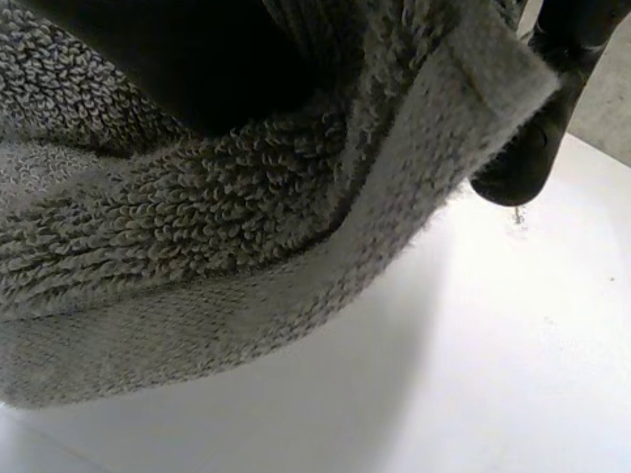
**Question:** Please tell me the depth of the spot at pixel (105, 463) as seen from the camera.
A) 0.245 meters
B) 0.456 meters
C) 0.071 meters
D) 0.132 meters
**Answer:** D)

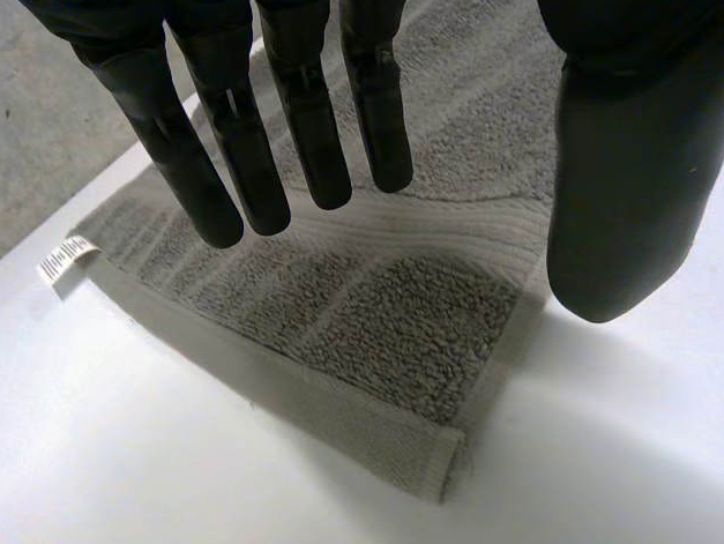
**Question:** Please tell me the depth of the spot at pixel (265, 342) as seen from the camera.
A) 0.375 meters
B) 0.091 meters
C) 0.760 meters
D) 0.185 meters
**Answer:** D)

